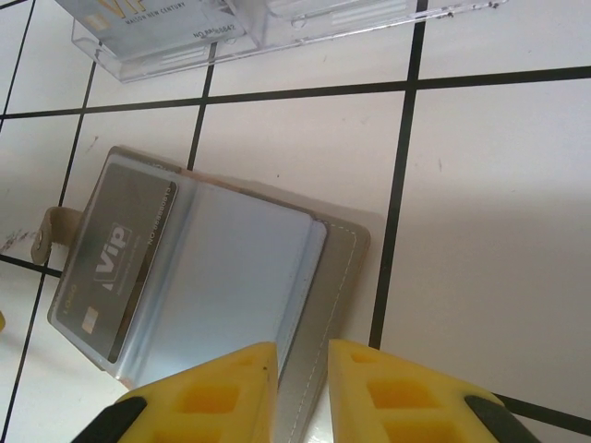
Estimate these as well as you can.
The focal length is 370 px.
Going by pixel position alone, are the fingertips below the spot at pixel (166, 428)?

no

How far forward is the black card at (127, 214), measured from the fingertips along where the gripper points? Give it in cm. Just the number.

9.0

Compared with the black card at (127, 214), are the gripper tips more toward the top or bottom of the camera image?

bottom

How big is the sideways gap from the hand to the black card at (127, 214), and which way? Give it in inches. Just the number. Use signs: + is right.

-3.2

